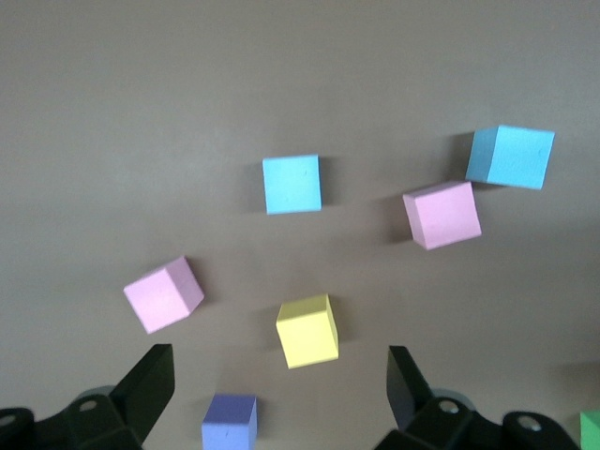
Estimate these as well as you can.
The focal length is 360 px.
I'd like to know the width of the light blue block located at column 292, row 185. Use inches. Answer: 2.4 inches
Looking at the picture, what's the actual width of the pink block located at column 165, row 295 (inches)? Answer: 3.2 inches
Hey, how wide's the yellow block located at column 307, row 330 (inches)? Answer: 2.6 inches
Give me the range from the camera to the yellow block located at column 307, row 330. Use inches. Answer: 16.8 inches
